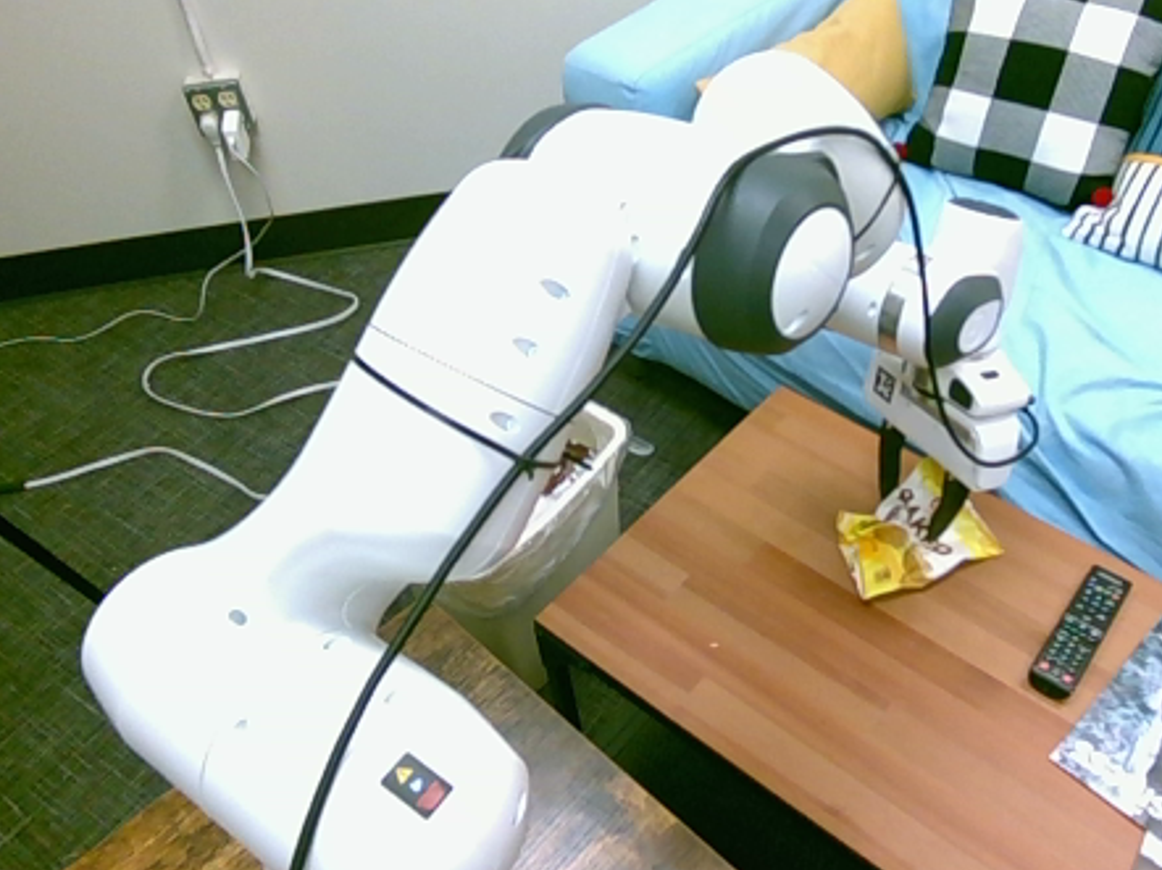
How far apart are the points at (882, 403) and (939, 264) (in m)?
0.249
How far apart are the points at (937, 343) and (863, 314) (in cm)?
6.9
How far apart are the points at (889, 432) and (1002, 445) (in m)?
0.164
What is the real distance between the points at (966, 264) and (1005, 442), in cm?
18.3
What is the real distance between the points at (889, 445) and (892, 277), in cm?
27.4
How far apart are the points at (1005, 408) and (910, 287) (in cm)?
16.5
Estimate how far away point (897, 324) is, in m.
0.868
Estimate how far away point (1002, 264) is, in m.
0.905
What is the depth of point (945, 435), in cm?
100.1
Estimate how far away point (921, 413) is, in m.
1.030
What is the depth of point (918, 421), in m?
1.036
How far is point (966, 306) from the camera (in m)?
0.848
